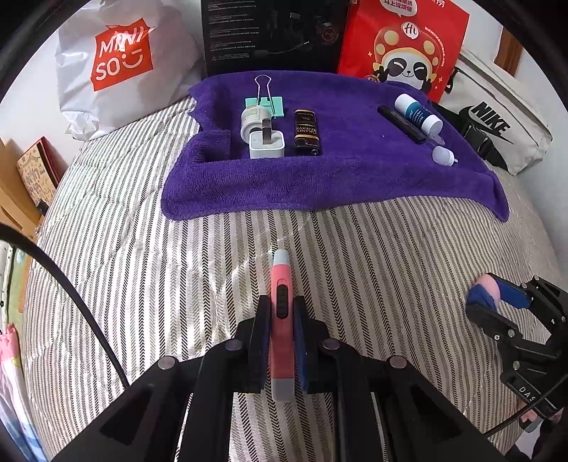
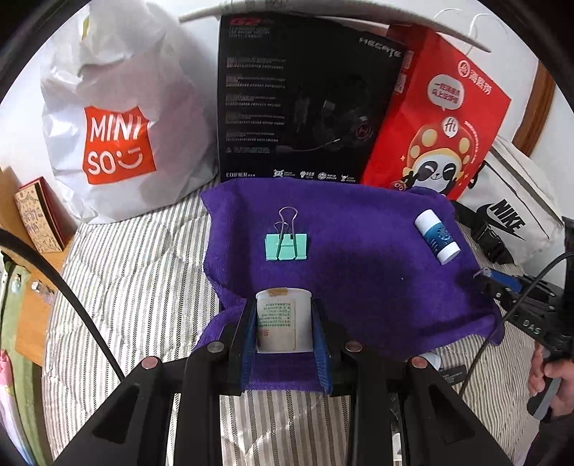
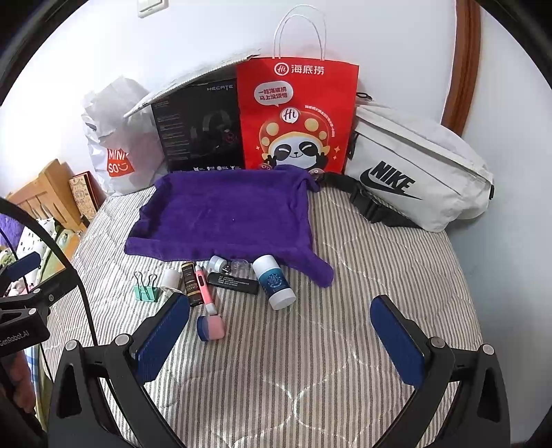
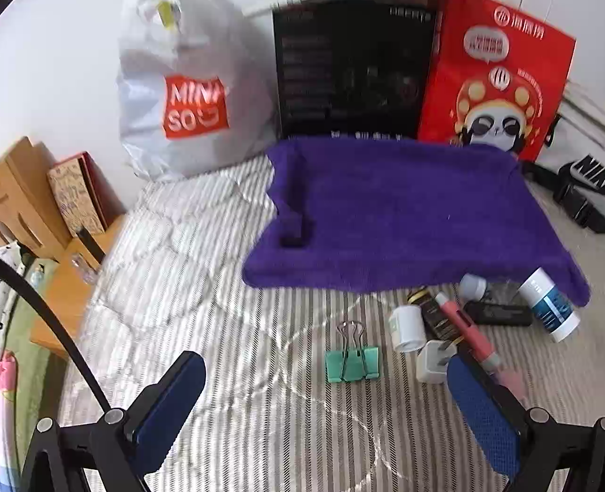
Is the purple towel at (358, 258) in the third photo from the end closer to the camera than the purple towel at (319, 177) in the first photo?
nope

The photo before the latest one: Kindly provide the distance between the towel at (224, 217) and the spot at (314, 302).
228 mm

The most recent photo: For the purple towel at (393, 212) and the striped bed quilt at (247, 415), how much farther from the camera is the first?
125 mm

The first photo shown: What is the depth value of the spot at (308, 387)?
65 mm

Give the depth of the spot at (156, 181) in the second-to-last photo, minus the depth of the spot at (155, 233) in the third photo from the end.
215 mm

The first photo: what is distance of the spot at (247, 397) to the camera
99 mm

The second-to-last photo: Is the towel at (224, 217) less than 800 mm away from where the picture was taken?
yep

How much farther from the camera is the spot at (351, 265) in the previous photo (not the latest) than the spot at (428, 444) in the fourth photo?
167 mm

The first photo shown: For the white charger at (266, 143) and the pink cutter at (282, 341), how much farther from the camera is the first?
42 mm

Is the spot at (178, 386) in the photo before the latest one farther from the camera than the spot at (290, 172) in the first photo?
yep

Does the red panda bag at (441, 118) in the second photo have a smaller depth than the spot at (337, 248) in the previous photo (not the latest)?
yep

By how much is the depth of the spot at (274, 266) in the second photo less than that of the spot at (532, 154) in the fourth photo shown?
146 mm

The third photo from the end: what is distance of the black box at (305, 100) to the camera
207 mm

